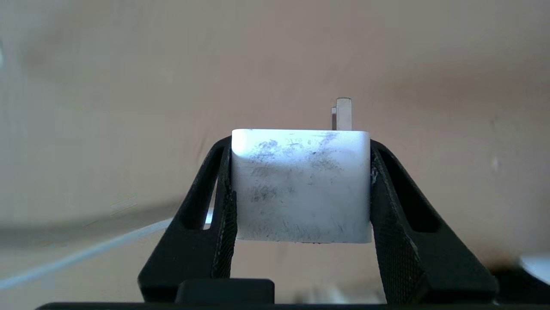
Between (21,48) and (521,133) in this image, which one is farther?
(521,133)

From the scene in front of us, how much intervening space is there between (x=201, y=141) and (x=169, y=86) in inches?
1.78

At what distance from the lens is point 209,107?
205 millimetres

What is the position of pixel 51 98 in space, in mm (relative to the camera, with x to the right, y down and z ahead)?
(-138, -37, 170)

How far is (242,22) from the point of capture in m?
0.196

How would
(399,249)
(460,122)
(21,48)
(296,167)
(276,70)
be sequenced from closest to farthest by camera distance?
(399,249) < (296,167) < (21,48) < (276,70) < (460,122)

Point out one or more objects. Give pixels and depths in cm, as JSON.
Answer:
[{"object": "adapter", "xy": [300, 184], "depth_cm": 11.2}]

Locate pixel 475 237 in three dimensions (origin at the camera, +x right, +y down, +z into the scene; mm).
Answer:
(288, 113, 399)

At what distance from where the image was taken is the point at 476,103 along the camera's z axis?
32.2 centimetres

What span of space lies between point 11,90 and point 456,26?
368 millimetres

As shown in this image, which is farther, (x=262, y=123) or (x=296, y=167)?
(x=262, y=123)

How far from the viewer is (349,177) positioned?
112 mm

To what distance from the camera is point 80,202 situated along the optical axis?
0.194 meters

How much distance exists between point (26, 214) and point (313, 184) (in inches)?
7.75

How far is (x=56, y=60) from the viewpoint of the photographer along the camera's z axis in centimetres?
16.4

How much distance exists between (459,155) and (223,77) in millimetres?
300

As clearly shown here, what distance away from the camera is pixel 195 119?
0.204 m

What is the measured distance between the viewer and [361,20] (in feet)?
0.767
